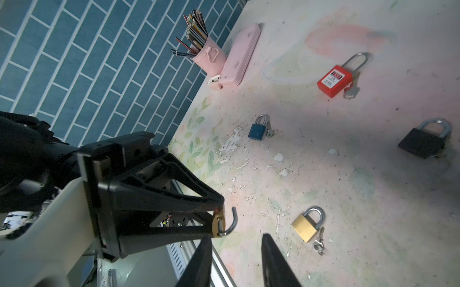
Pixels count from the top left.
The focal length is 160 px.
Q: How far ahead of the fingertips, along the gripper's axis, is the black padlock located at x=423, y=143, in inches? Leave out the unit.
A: 5.2
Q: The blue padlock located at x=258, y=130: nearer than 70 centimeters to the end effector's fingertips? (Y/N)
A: Y
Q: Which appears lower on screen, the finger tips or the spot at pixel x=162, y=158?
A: the finger tips
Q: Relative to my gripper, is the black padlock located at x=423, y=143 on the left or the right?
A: right
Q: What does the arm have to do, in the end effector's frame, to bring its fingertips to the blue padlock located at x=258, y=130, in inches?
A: right by 2.5, down by 2.0, forward by 12.2
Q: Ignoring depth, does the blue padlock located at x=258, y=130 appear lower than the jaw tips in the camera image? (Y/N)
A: N
